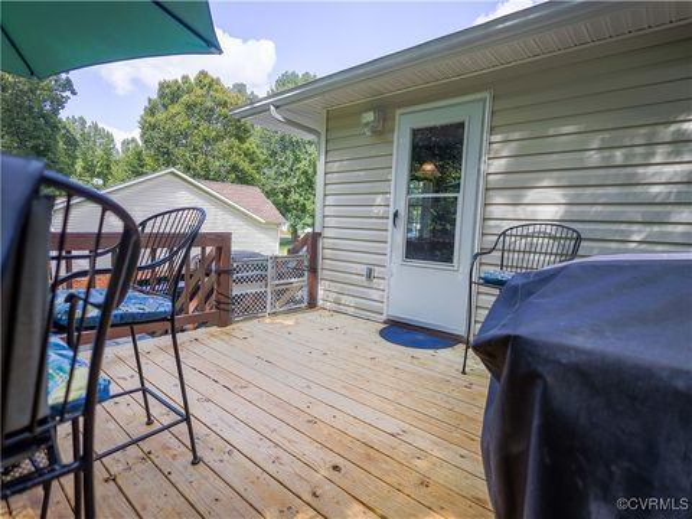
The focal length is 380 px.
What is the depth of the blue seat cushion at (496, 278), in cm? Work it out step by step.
Opposite edges: (479, 276), (510, 279)
Physical size: about 19.5 cm
Apparent size = sqrt((510 - 479)^2 + (279 - 276)^2) = 31 px
Depth = focal length * physical size / apparent size = 380 * 19.5 / 31 = 239.0 cm
